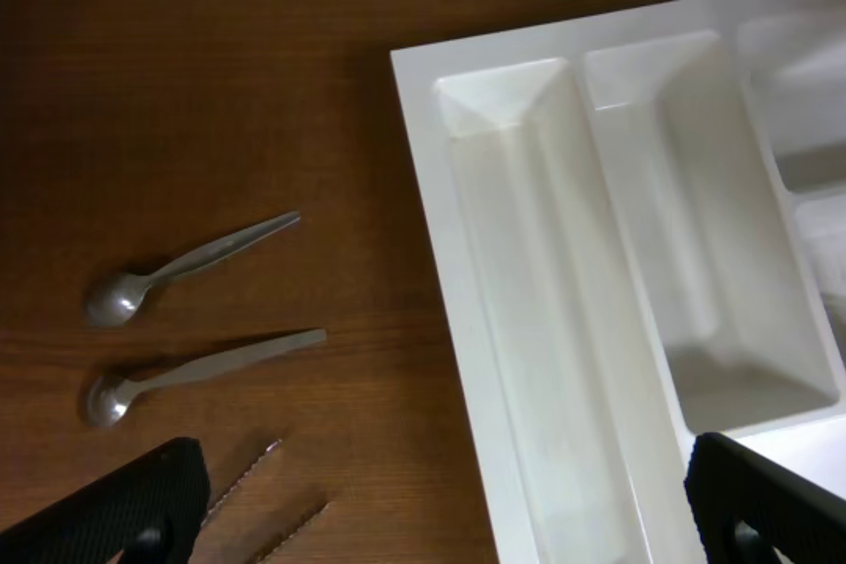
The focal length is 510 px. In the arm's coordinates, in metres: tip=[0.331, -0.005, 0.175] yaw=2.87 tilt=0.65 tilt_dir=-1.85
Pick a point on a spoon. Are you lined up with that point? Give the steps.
Spoon: pixel (116, 296)
Going straight down, the gripper lands at: (446, 412)
Gap right in the picture ≈ -0.180 m
Gap up in the picture ≈ 0.060 m
Picture right, in the arm's axes = (cos(yaw), sin(yaw)) = (cos(2.87), sin(2.87)) = (-0.963, 0.268)
Picture up, in the arm's axes = (-sin(yaw), cos(yaw)) = (-0.268, -0.963)
Move = gap right × picture right + gap up × picture up = -0.180 × (-0.963, 0.268) + 0.060 × (-0.268, -0.963) = (0.157, -0.106) m
Goal = tip + move = (0.331, -0.005) + (0.157, -0.106) = (0.488, -0.111) m
Length of the move = √(0.157² + (-0.106)²) = 0.189 m
Lined up (within 0.02 m)? 0.189 ≥ 0.02, so no
